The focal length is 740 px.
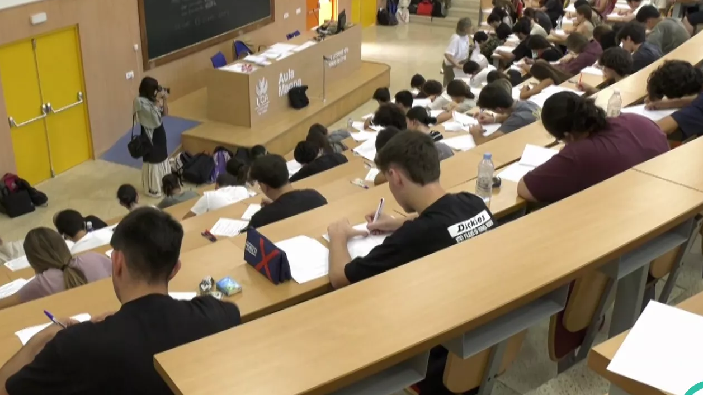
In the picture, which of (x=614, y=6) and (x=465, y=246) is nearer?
(x=465, y=246)

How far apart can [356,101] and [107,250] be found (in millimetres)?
7152

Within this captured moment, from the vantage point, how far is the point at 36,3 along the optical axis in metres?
8.13

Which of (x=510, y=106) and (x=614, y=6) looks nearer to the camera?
(x=510, y=106)

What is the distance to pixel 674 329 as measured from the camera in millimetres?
1673

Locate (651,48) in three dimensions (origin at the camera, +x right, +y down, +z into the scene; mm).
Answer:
(2670, -1332, 6853)

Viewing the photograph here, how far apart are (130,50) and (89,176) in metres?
1.82

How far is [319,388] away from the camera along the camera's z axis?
186 centimetres

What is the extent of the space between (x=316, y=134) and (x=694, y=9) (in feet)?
17.3

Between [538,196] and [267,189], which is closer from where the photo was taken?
[538,196]

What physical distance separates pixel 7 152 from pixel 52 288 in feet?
16.6

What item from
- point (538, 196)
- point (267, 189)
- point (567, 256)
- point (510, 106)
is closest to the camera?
point (567, 256)

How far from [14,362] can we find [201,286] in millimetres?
837

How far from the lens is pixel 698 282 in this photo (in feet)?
12.1

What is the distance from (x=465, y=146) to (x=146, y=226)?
13.4ft

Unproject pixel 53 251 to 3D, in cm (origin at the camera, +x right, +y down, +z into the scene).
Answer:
(-161, 29, 389)

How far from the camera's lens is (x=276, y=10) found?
12526mm

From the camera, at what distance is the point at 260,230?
11.6 ft

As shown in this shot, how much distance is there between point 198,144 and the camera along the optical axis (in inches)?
374

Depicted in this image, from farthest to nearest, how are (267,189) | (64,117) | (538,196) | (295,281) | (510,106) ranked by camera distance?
(64,117)
(510,106)
(267,189)
(538,196)
(295,281)

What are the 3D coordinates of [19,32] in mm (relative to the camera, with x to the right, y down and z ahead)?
(-3696, -1838, 7985)

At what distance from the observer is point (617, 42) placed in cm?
724

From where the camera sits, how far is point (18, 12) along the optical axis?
7.92 meters
